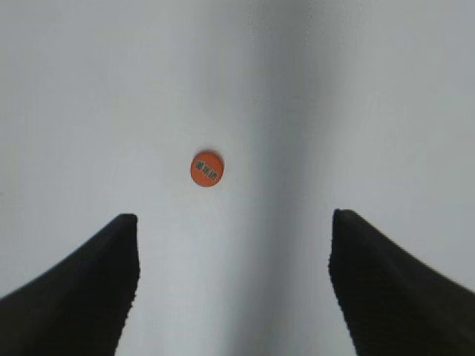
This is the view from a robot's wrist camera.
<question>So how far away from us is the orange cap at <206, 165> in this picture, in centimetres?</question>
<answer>32.3 cm</answer>
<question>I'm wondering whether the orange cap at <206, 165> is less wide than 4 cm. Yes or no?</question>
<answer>yes</answer>
